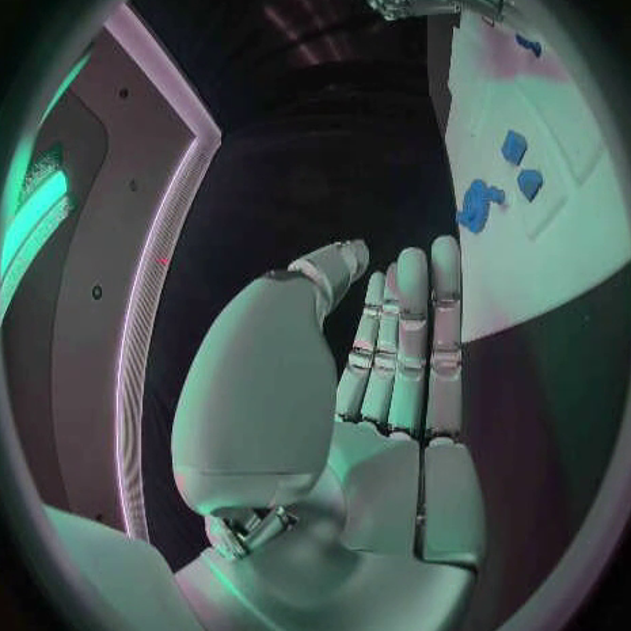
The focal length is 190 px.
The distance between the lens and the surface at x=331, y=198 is 82.0 cm.
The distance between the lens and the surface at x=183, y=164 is 144.0 cm.
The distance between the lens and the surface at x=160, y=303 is 128.3 cm.
